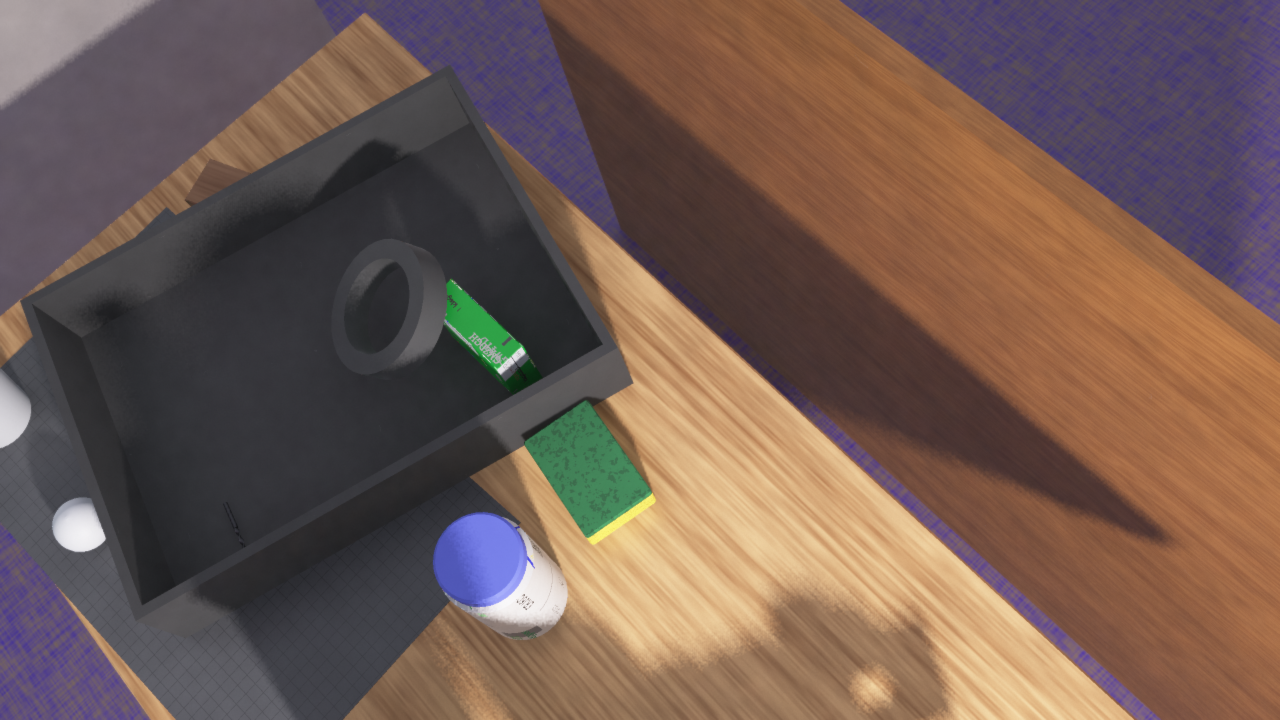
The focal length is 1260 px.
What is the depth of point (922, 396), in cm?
131.8
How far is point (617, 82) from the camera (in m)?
1.35
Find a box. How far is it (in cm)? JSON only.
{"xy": [488, 341], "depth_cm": 94.8}
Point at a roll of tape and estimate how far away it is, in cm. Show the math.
Location: (418, 316)
Edges: (367, 375), (411, 245)
Size in pixels = √((411 - 367)² + (375 - 245)²) = 137 px
Real size ≈ 10.5 cm
Depth = focal length · real size / size in pixels = 1260 · 10.5 / 137 = 96.6 cm
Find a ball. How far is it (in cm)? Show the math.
Location: (78, 525)
Edges: (67, 501), (84, 550)
Size in pixels = √((84 - 67)² + (550 - 501)²) = 52 px
Real size ≈ 4.1 cm
Depth = focal length · real size / size in pixels = 1260 · 4.1 / 52 = 99.3 cm
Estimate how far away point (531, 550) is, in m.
0.84
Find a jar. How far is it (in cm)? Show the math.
Location: (500, 576)
Edges: (465, 611), (534, 542)
Size in pixels = √((534 - 465)² + (611 - 542)²) = 98 px
Real size ≈ 6.4 cm
Depth = focal length · real size / size in pixels = 1260 · 6.4 / 98 = 82.3 cm
